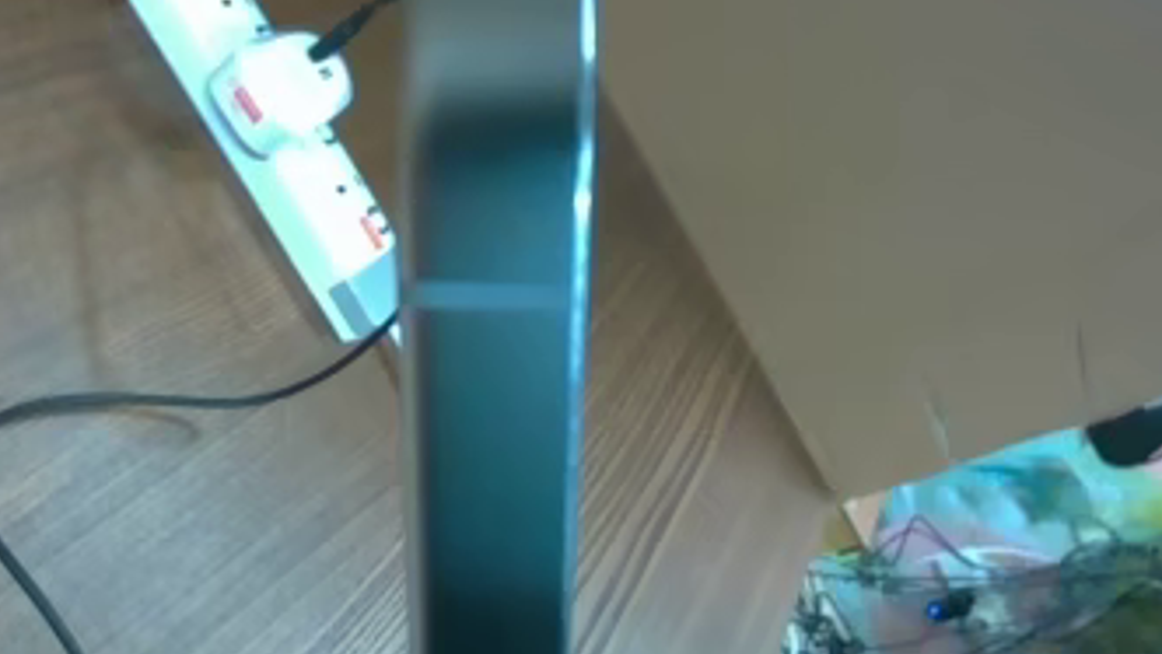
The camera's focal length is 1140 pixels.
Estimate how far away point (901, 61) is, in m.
0.799
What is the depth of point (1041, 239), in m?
0.815
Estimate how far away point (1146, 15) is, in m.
0.723
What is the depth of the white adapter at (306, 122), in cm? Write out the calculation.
Real size: about 6.6 cm
Opposite edges: (235, 167), (348, 97)
Apparent size = sqrt((348 - 235)^2 + (167 - 97)^2) = 133 px
Distance from the camera = focal length * real size / apparent size = 1140 * 6.6 / 133 = 56.6 cm
